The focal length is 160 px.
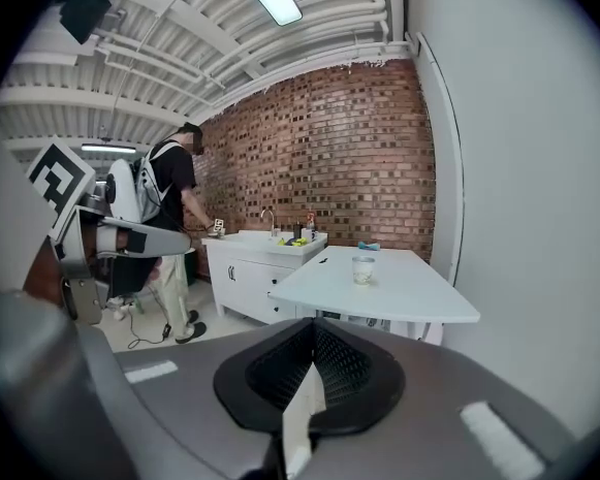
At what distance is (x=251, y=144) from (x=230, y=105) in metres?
0.83

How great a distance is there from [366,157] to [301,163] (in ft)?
1.83

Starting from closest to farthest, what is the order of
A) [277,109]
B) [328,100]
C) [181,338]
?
[181,338], [328,100], [277,109]

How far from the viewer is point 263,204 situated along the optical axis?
1.55m

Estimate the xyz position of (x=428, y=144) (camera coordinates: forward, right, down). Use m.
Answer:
(0.833, 0.935, -0.725)

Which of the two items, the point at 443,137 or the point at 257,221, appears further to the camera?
the point at 257,221

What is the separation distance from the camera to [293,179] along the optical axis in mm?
1361

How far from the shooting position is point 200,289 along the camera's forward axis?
198.4 cm

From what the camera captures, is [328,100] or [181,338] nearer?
[181,338]

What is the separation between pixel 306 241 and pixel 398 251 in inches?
24.16

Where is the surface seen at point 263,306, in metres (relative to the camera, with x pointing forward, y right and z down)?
(1.107, -0.275, 0.493)

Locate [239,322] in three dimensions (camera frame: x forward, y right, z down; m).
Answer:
(1.328, -0.583, 0.773)

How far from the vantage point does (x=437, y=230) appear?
0.85 m

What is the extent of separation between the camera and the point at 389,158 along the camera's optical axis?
986 mm

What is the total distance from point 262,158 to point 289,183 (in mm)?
434

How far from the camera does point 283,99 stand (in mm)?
1287

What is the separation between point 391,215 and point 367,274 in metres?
0.82

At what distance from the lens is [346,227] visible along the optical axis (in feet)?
3.98

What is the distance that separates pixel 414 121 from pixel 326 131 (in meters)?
0.72

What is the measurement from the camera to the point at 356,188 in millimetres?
1133

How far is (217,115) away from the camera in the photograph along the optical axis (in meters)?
1.74

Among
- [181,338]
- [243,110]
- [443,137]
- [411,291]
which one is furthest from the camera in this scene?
[243,110]

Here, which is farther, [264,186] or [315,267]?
[264,186]
